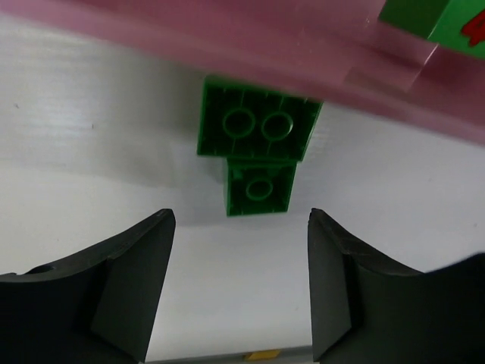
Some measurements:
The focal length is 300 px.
How far must the end effector move forward until its tips are level with the loose green brick @ [257, 140]? Tell me briefly.

The loose green brick @ [257, 140]: 1.4 centimeters.

how much do we shift the wrist sideways to center the fingers on the loose green brick @ [257, 140]
Tell me briefly.

1.3 centimeters to the right.

